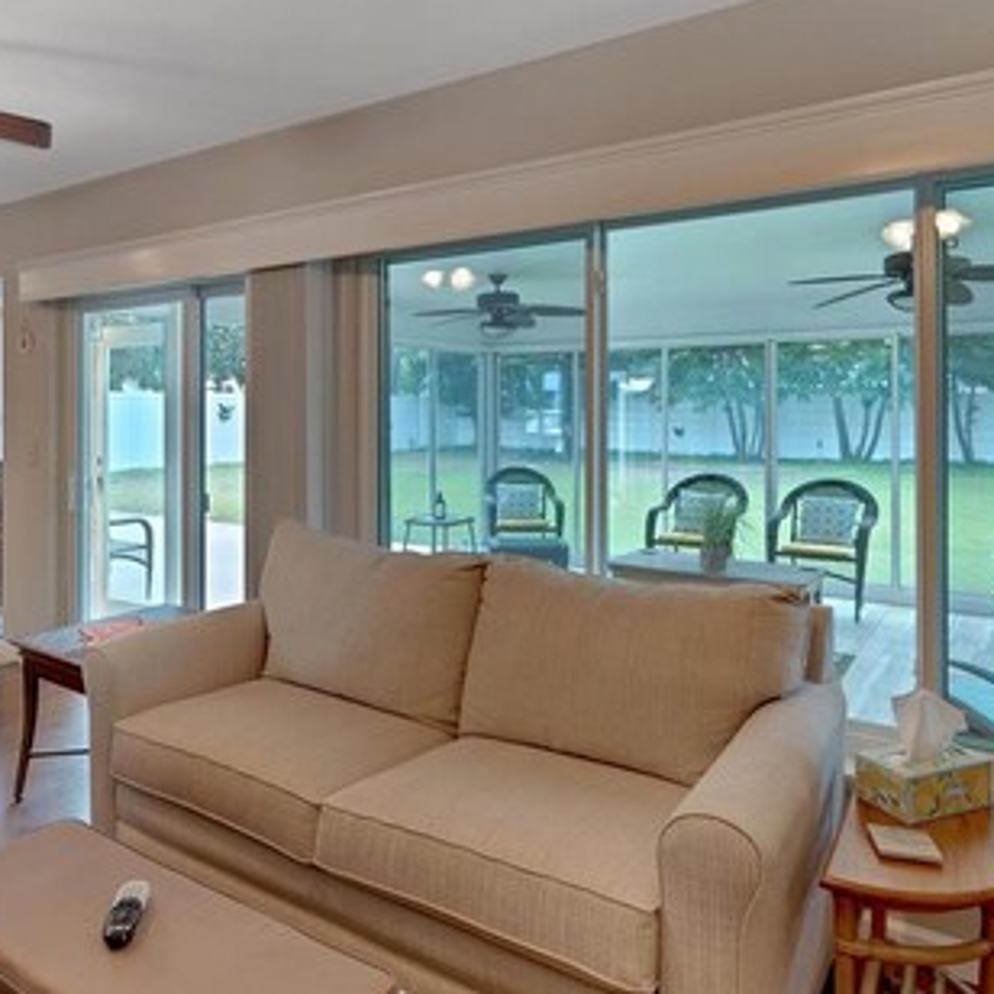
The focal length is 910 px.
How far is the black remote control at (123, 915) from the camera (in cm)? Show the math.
Edge pixels: (140, 879), (111, 950)
Actual span across the line of sight ~ 12.7 cm
Span in pixels = sqrt((140 - 111)**2 + (950 - 879)**2) = 77 px
Depth = focal length * actual span / span in pixels = 910 * 12.7 / 77 = 150.1 cm
